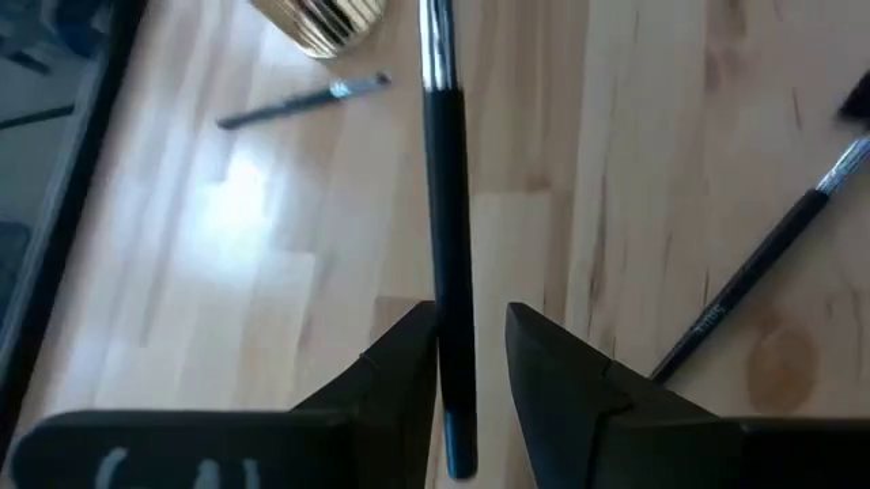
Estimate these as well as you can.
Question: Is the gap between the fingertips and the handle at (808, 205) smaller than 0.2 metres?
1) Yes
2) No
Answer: 1)

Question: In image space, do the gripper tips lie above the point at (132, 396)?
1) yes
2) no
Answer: 1)

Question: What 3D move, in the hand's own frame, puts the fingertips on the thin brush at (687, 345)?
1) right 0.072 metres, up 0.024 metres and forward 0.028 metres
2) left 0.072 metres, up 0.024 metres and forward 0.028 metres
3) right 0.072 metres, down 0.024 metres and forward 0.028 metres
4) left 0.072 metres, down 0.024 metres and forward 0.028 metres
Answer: 3)

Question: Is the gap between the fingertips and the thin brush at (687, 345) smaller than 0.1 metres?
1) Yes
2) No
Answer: 1)

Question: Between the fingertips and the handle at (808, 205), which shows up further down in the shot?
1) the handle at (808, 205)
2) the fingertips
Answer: 2)

